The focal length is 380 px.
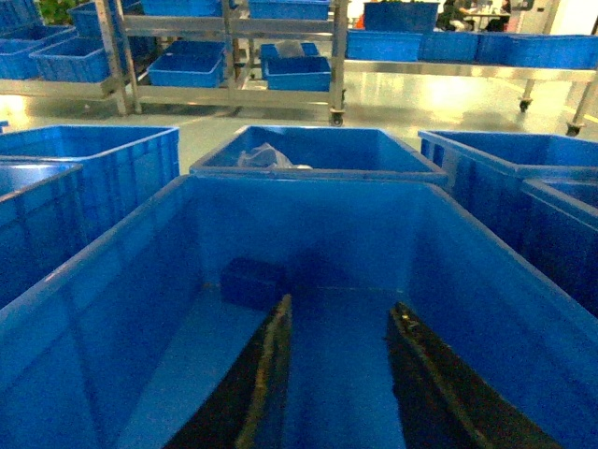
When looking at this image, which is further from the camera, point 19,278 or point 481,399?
point 19,278

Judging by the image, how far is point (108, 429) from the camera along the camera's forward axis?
0.942 feet

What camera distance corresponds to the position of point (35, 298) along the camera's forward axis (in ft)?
0.694

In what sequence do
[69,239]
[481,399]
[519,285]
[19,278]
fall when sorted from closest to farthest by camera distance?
1. [481,399]
2. [519,285]
3. [19,278]
4. [69,239]

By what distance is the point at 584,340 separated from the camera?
196 millimetres

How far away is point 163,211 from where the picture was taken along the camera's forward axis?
0.388 meters

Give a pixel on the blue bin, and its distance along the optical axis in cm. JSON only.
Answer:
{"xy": [113, 253], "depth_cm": 28.9}

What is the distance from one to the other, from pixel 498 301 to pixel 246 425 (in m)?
0.273

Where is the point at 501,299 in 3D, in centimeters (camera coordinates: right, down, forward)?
(14.5, 5.0, 28.0)

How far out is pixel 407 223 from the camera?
19.02 inches

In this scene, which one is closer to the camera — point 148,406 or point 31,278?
point 148,406

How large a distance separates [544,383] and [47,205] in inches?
20.52

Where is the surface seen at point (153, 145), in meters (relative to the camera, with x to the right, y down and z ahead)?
(-0.324, -0.184, 0.787)

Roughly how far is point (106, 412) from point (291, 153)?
2.448 ft

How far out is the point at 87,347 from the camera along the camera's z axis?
25.4 centimetres

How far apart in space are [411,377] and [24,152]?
1001mm

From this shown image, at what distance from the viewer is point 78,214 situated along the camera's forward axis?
51.6 cm

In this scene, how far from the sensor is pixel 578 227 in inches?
15.26
